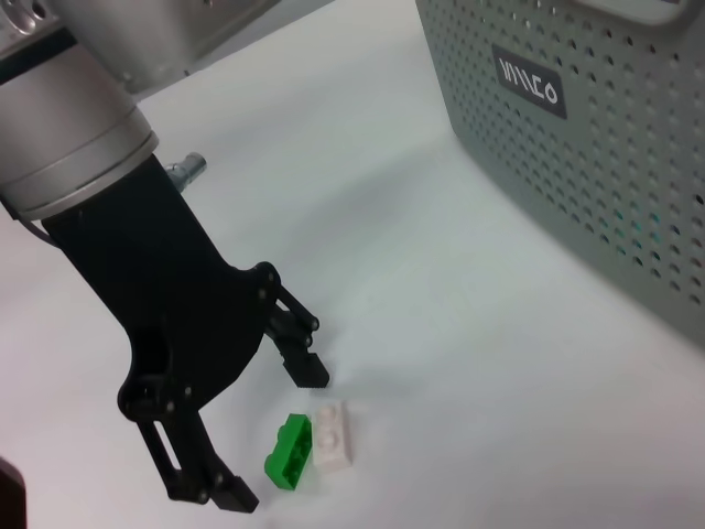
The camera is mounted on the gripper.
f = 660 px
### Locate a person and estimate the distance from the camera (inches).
I don't see the person anywhere in the frame.

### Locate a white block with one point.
(333,433)

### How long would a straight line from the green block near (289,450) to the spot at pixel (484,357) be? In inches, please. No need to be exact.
Roughly 4in

